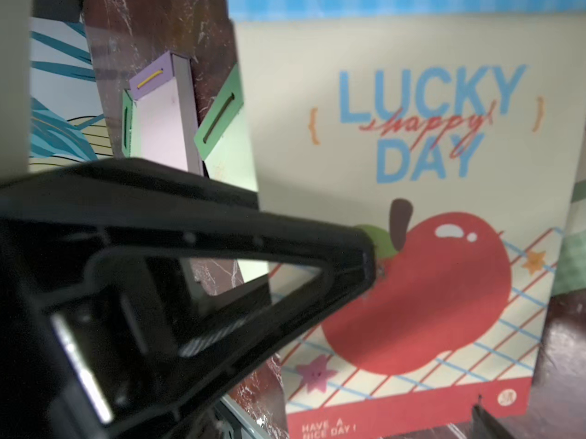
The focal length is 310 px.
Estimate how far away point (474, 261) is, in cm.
12.0
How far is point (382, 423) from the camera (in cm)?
13.2
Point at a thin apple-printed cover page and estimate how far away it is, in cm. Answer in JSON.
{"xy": [416, 122], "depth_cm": 9.3}
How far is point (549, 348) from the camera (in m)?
0.14
